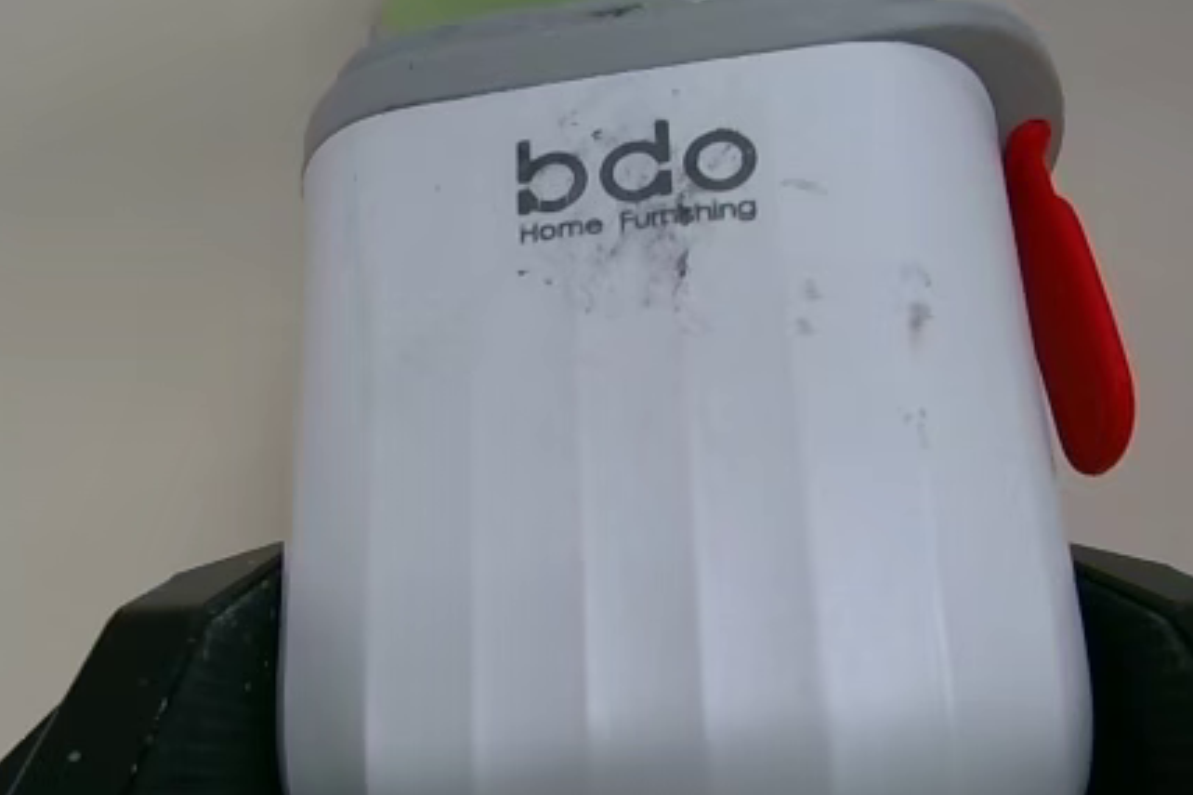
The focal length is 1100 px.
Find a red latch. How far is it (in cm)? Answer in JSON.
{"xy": [1077, 336], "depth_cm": 9.0}
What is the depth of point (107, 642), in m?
0.072
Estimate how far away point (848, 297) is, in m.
0.078
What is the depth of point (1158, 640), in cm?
7.3
